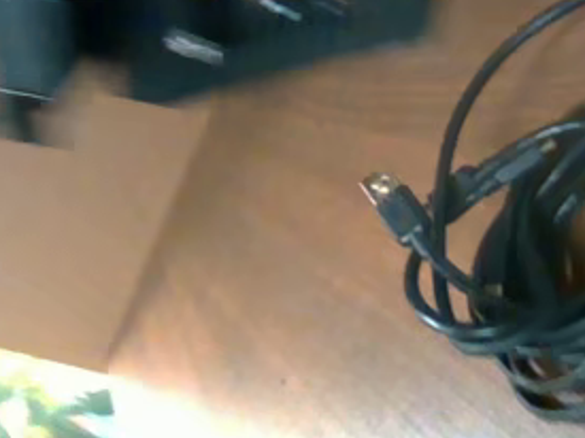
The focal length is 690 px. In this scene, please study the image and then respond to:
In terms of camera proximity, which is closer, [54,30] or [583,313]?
[54,30]

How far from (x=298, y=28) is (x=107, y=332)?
0.843 metres

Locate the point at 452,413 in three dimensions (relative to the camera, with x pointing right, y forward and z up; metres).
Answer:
(0.068, 0.282, -0.082)

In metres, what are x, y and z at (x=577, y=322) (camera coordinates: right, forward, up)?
(0.087, 0.202, -0.032)

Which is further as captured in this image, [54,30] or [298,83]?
[298,83]

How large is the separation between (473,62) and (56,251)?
692 millimetres

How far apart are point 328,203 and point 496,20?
172mm

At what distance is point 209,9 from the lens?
0.589 feet

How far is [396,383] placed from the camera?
328mm

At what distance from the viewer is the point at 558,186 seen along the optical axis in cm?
25.3

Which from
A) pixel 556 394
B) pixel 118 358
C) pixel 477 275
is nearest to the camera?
pixel 556 394

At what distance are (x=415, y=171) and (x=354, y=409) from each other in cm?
13.5

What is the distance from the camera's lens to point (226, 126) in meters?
0.836

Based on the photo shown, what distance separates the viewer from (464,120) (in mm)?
358

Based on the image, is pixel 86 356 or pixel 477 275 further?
pixel 86 356

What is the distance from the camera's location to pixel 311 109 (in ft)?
1.926

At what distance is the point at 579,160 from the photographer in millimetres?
249

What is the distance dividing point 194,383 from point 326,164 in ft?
0.748

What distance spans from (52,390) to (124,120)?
1985 millimetres

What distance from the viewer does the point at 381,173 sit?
42.4cm

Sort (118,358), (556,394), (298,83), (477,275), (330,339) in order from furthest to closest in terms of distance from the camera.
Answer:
(118,358) → (298,83) → (330,339) → (477,275) → (556,394)

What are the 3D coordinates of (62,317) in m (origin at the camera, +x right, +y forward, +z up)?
(-0.298, 0.947, -0.131)

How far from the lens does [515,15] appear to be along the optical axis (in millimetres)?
351
